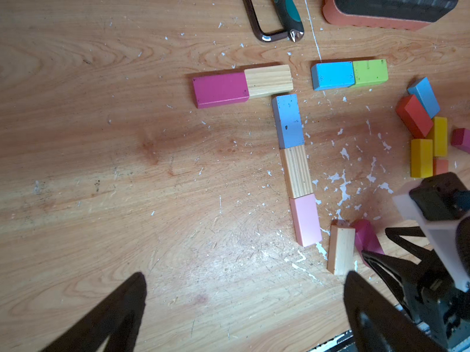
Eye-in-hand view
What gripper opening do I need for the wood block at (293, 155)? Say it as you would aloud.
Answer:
three centimetres
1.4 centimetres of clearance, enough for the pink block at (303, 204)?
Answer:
no
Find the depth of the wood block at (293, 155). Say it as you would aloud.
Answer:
twenty-five centimetres
